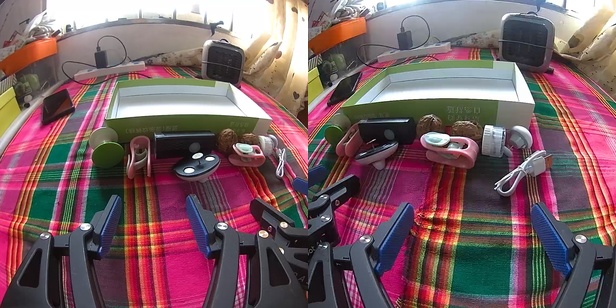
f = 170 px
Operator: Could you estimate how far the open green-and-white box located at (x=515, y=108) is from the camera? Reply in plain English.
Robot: The distance from the camera to the open green-and-white box located at (x=515, y=108) comes out to 15.7 centimeters.
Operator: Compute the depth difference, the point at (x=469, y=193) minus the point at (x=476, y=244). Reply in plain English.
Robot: Behind the point at (x=476, y=244), at a greater camera distance, sits the point at (x=469, y=193), by 2.8 centimeters.
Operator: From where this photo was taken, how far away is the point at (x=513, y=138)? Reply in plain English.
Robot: The point at (x=513, y=138) lies at roughly 14.7 centimeters from the camera.
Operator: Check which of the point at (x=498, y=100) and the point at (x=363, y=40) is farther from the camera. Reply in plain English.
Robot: Of the point at (x=498, y=100) and the point at (x=363, y=40), the more remote from the camera is the point at (x=363, y=40).
